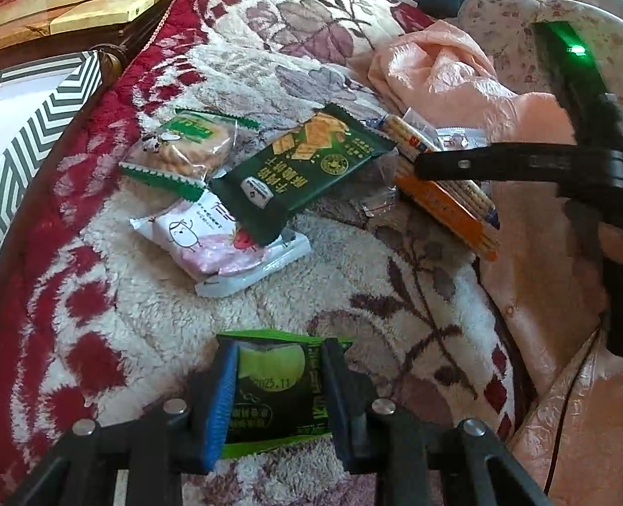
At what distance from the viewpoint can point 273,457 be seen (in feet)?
0.380

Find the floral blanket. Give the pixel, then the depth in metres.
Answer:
(161,325), 0.132 metres

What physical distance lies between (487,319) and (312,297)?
161mm

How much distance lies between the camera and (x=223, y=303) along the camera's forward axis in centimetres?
14.7

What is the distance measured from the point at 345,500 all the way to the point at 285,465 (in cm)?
3.8

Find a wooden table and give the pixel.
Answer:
[46,23]

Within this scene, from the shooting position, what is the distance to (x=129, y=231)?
0.152 meters

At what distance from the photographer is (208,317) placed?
14.1 cm

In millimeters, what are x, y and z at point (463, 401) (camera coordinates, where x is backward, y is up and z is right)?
(-172, -97, 106)

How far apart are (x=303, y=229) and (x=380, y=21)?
466 mm

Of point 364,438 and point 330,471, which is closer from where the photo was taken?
point 364,438

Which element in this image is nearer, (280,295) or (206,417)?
(206,417)

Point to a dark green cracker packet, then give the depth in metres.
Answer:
(307, 169), 0.155 metres

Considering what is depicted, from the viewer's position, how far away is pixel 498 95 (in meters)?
0.281

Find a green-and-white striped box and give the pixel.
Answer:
(6, 164)

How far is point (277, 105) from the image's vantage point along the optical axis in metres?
0.258

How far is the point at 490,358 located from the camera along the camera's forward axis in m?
0.203

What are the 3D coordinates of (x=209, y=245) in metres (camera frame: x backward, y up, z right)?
(-0.139, 0.004, -0.048)

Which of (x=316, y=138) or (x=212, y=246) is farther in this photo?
(x=316, y=138)

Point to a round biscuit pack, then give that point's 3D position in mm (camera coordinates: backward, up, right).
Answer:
[187,149], at (-147, 56, -64)

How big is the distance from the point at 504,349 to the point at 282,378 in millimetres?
209

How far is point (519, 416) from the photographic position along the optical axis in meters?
0.190
